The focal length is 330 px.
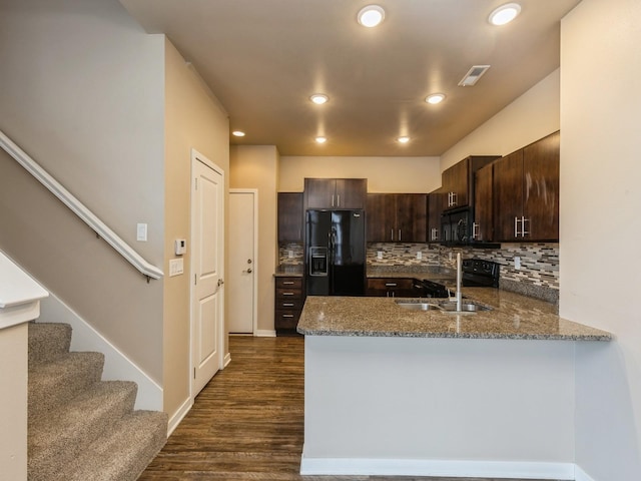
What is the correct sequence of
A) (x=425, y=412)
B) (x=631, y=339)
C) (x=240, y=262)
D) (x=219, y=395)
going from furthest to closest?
(x=240, y=262)
(x=219, y=395)
(x=425, y=412)
(x=631, y=339)

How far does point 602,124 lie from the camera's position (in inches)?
66.5

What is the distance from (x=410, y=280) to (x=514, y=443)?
8.86 feet

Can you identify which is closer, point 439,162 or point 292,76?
point 292,76

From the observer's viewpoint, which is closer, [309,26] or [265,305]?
[309,26]

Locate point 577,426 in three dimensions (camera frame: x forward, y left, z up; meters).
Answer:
(1.85, -1.45, -1.05)

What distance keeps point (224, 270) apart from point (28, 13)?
7.99 feet

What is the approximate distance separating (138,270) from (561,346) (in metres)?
2.63

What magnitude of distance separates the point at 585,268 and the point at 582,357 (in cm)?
50

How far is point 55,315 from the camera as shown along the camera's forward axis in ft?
7.25

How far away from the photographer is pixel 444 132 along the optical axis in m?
4.09

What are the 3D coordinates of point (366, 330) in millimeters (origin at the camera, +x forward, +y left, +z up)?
(1678, -233, -457)

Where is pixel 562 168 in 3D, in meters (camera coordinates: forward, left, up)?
(1.96, -1.44, 0.43)

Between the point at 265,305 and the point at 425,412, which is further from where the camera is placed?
the point at 265,305

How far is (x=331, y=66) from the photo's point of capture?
2.53m

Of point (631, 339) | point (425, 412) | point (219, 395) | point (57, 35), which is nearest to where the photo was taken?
point (631, 339)

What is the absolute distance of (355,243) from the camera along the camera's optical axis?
15.2 feet

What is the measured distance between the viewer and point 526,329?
67.0 inches

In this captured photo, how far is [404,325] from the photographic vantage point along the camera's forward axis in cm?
175

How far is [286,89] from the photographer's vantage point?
115 inches

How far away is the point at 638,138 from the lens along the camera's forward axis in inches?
59.3

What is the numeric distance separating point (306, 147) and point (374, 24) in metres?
2.80

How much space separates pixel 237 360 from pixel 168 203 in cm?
218
